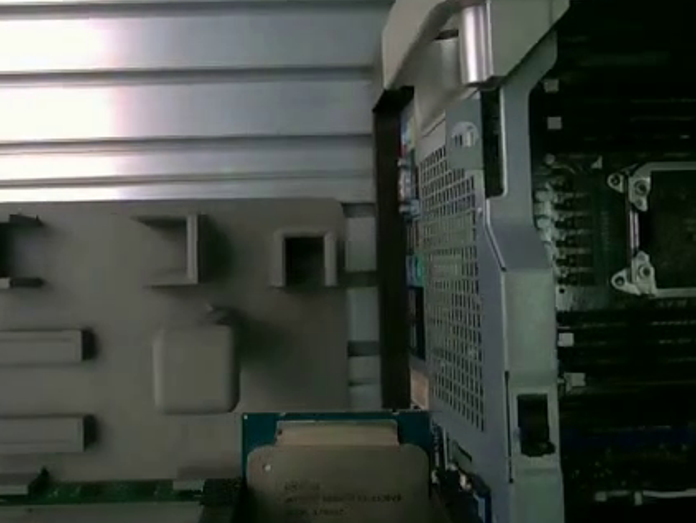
Pixel <101, 423> vs the cpu @ <335, 522>: is the first one farther from the camera?
Yes.
Which is farther from the spot the photo was taken from, pixel <518, 518> or pixel <117, 271>?
Pixel <117, 271>.
is pixel <630, 469> further away than 0.6m from cam
No.
What is the distance between the camera and pixel <338, 89> in meters?
About 0.38m.
Checking: how far is pixel <281, 235> from the cpu @ <335, 522> in meters?
About 0.19m.
Relative to pixel <281, 235>, how far back does pixel <360, 398> sit in meters?
About 0.05m.
Can you measure pixel <101, 423> to pixel <360, 398> in meters?
About 0.15m.
